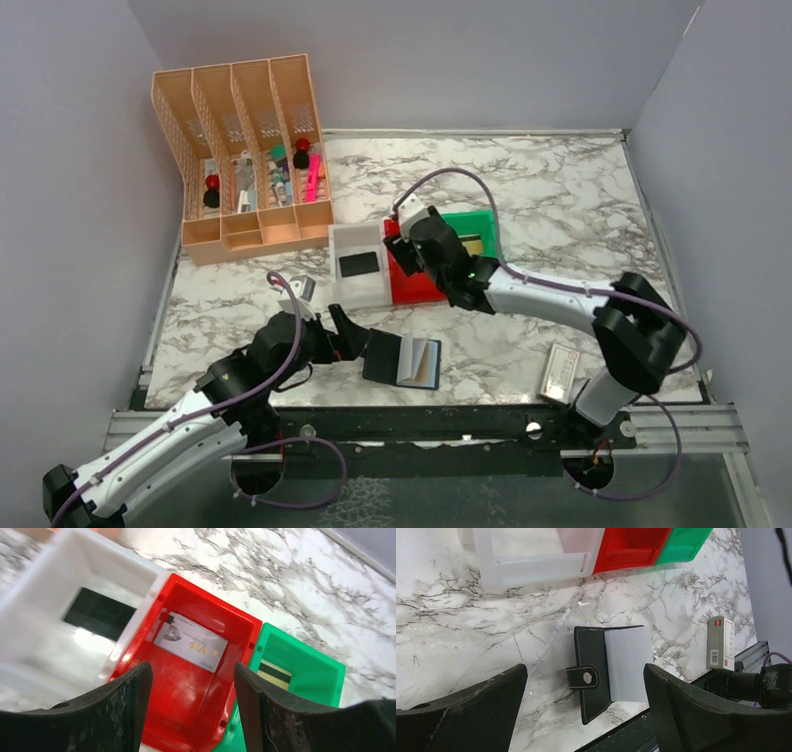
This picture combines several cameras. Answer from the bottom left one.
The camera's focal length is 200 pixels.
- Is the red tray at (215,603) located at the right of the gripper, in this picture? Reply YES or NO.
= YES
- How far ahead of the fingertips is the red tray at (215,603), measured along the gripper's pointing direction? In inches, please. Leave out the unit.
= 3.8
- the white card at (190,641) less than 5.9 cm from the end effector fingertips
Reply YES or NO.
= NO
